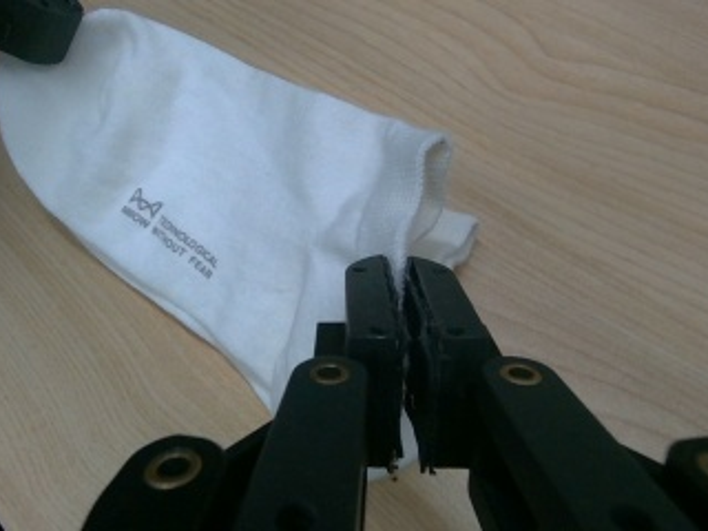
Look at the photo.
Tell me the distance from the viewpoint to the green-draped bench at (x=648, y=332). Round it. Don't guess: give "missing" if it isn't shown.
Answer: missing
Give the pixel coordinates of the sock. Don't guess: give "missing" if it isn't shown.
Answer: (x=251, y=209)
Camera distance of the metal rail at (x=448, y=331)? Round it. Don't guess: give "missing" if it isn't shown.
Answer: missing
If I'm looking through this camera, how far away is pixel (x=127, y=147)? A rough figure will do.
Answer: Around 162 millimetres.
